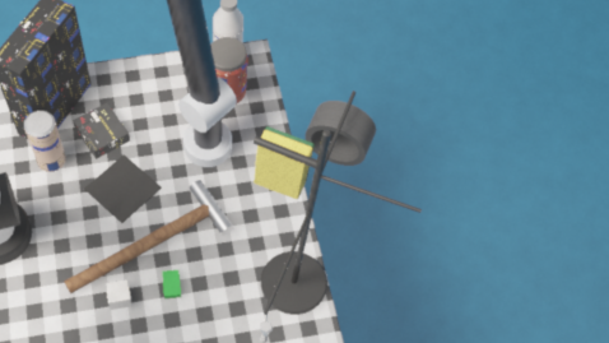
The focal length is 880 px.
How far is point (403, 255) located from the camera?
2.581 m

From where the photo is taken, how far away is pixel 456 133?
9.198ft

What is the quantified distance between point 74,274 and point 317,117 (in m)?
0.534

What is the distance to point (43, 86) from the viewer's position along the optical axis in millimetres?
1521

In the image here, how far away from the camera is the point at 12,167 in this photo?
1.603 meters

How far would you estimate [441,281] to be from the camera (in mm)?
2553

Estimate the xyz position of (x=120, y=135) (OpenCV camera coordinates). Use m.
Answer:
(-0.341, -0.066, 1.623)

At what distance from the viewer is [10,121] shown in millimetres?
1649

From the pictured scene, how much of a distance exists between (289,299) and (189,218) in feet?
0.752

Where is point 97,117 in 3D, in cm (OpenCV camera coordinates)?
(-38.8, -10.0, 163.7)

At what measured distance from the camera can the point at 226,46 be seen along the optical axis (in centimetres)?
162.0

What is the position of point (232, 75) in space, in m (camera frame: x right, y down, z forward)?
(-0.132, -0.175, 1.617)

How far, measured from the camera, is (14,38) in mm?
1456

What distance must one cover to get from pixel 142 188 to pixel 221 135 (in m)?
0.174

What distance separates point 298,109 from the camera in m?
2.794
